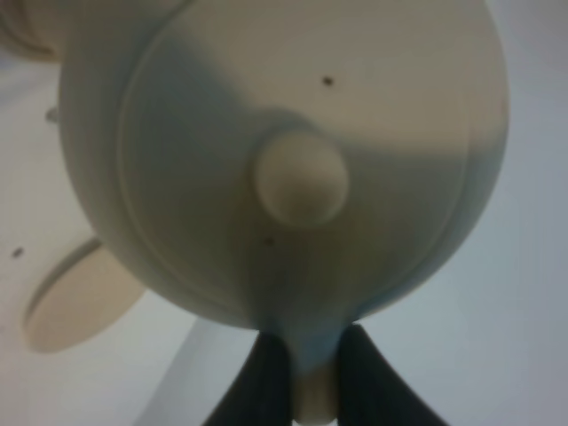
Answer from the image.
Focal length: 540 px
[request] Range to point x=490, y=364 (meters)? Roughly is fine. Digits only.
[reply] 0.48
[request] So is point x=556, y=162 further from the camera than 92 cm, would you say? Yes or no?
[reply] No
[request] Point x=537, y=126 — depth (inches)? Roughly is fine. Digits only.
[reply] 16
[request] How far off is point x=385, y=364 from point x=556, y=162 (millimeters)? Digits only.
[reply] 360
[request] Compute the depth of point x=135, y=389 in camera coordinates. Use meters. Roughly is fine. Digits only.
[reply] 0.62
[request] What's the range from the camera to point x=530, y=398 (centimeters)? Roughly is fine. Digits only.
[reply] 47
